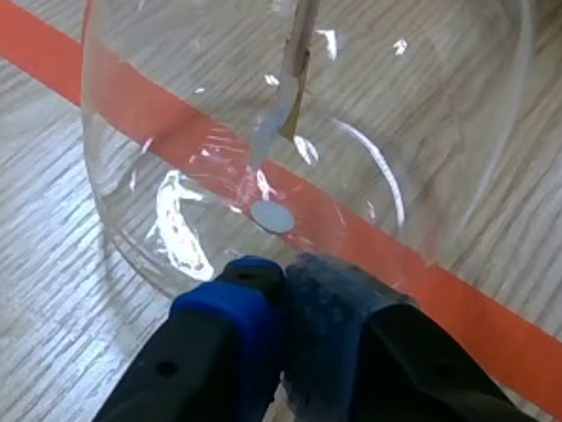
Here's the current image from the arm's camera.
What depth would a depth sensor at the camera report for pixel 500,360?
18.5 cm
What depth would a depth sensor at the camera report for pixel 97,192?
19.5 cm
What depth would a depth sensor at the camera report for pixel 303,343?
11.7 cm
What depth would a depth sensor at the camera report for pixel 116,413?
8.0 cm
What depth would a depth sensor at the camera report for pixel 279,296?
12.2 cm
